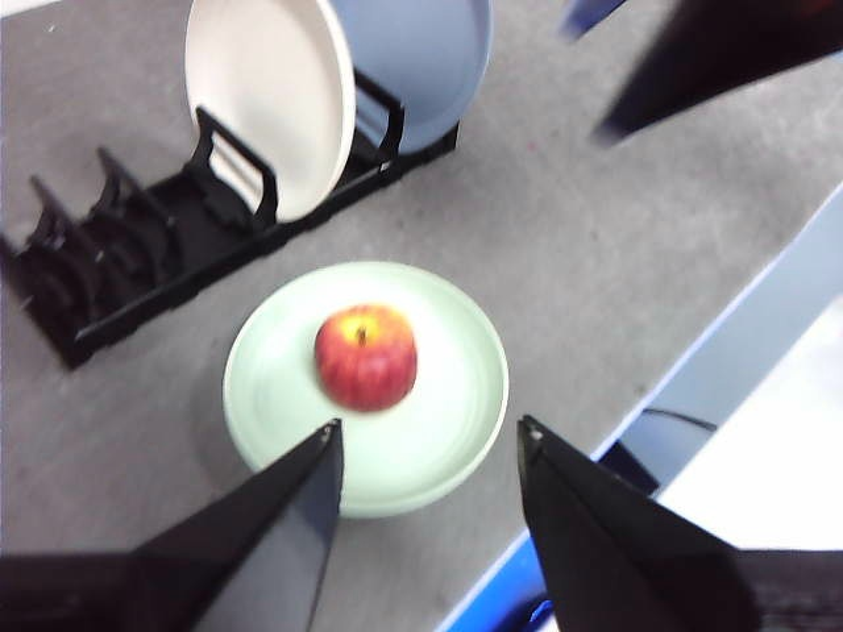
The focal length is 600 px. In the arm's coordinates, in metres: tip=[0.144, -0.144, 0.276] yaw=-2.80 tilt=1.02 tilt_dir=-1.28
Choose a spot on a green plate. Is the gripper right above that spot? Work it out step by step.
Green plate: at (455, 410)
Going straight down, the gripper lands: below the picture
Error right in the picture ≈ 0.037 m
Error up in the picture ≈ 0.152 m
Picture right, in the arm's axes = (cos(yaw), sin(yaw)) = (cos(-2.80), sin(-2.80)) = (-0.942, -0.335)
Picture up, in the arm's axes = (-sin(yaw), cos(yaw)) = (0.335, -0.942)
Move = error right × picture right + error up × picture up = 0.037 × (-0.942, -0.335) + 0.152 × (0.335, -0.942) = (0.016, -0.156) m
New position = tip + move = (0.144, -0.144) + (0.016, -0.156) = (0.160, -0.300) m
Distance to move = √(0.016² + (-0.156)²) = 0.157 m
Lined up (within 0.02 m)? 0.157 ≥ 0.02, so no
